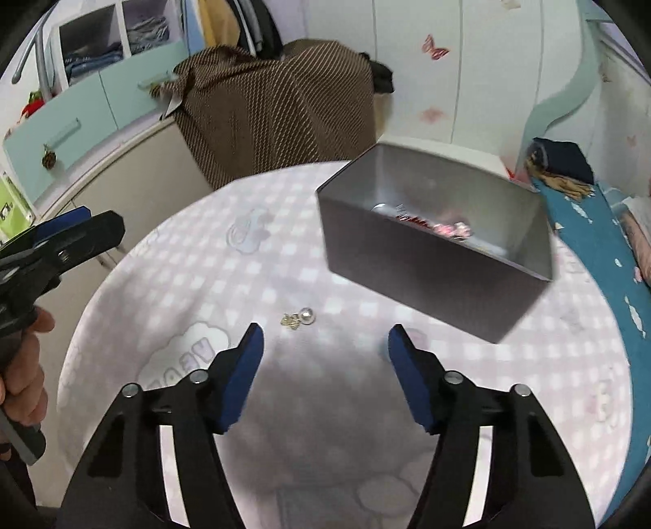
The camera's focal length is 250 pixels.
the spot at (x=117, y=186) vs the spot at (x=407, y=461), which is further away spot at (x=117, y=186)
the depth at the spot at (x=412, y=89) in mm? 923
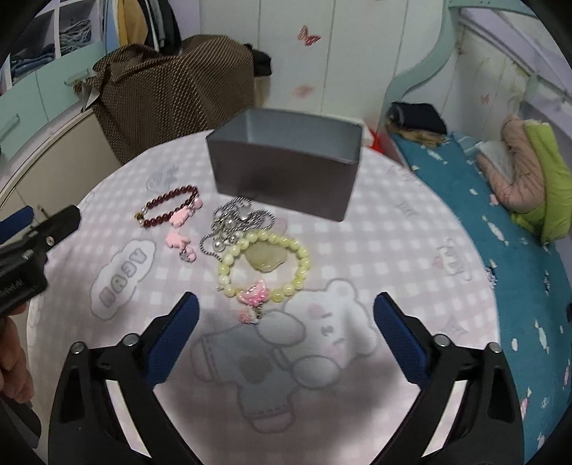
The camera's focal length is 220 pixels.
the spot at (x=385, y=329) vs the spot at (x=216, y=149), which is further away spot at (x=216, y=149)
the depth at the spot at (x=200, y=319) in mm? 148
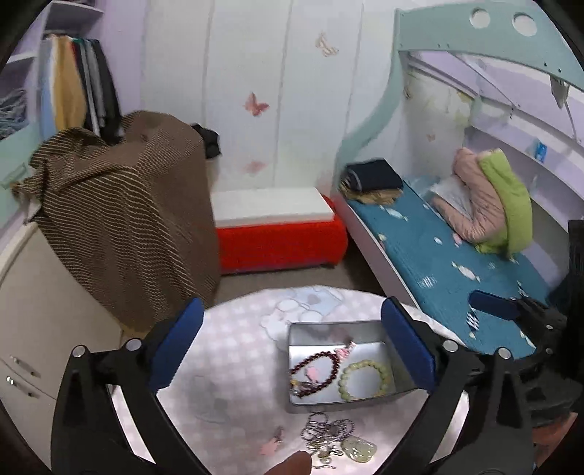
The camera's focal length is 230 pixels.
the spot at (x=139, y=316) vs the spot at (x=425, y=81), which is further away spot at (x=425, y=81)
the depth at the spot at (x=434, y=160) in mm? 1396
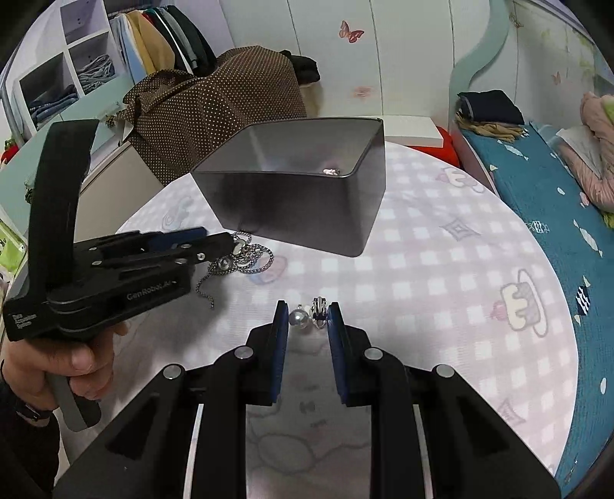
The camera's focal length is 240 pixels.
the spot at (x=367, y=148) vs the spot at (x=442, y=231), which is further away spot at (x=442, y=231)
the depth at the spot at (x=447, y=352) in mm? 109
